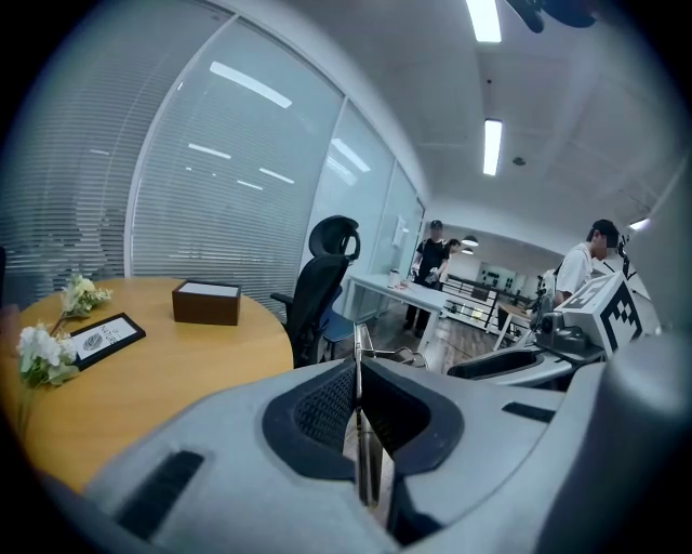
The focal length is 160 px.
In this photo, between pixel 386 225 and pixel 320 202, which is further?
pixel 386 225

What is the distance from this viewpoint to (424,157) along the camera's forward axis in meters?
2.540

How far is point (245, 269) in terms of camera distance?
36.33 inches

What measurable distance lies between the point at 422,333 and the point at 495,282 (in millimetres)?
2668

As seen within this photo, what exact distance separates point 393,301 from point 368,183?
92.51 inches

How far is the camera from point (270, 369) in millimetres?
324

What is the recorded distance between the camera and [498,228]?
2588 mm

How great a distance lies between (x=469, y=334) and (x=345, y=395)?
350.4 centimetres

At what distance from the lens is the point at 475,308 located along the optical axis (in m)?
3.140

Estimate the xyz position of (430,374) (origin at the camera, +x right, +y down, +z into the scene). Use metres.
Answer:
(0.045, 0.056, 0.079)

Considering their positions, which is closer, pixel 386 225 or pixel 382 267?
pixel 386 225

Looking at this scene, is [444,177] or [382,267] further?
[444,177]

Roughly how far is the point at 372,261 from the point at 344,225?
1535 mm

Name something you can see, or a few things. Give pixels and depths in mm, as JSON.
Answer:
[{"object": "white desk", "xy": [400, 291], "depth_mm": 1510}]

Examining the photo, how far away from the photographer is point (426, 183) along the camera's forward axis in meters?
2.937

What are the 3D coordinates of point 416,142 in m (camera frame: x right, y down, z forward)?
(1.069, -2.191, 2.122)

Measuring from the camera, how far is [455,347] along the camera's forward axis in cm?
203.8

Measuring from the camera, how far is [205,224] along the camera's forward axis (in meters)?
0.671
